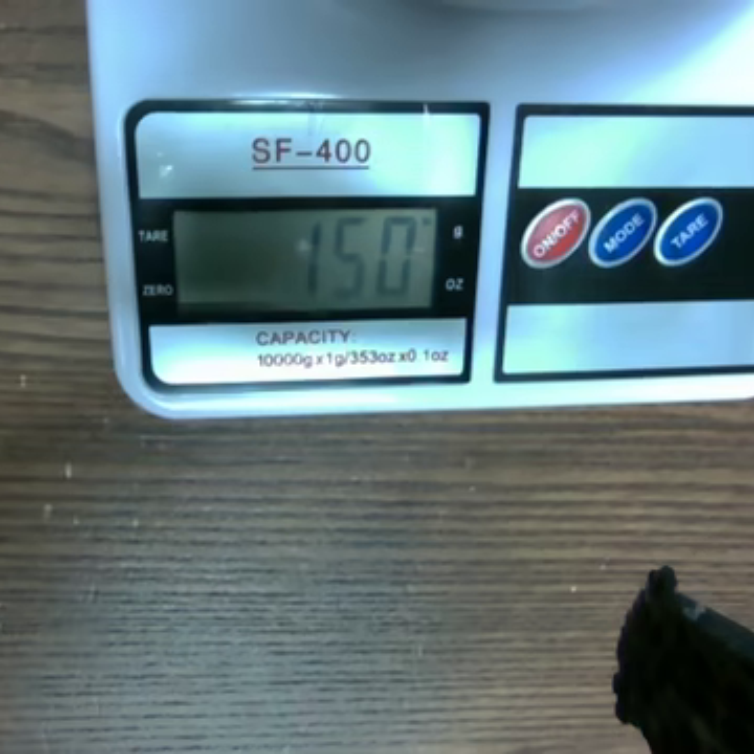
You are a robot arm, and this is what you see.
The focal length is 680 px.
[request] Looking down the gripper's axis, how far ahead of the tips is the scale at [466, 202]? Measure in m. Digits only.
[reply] 0.065
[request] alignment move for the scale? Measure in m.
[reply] 0.031 right, 0.045 up
